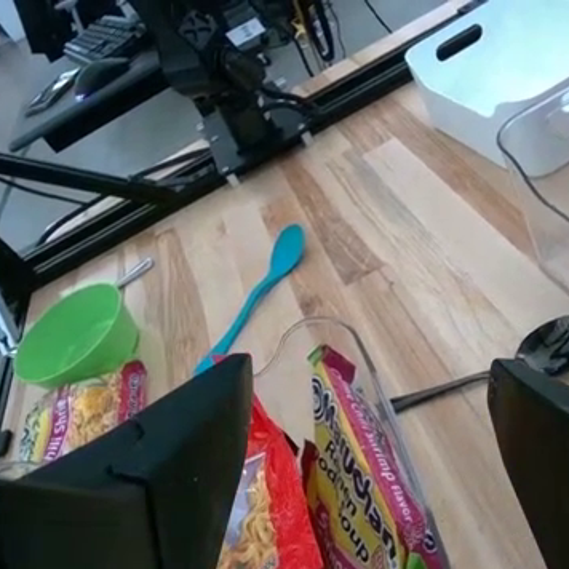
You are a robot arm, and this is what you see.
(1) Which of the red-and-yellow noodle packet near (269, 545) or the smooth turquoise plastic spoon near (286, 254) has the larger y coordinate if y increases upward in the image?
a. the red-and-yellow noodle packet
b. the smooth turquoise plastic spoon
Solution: b
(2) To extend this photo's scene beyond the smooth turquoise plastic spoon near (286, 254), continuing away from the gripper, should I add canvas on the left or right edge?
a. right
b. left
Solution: b
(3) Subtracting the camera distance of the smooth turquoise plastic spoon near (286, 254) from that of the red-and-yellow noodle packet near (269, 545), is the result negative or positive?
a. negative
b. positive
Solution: a
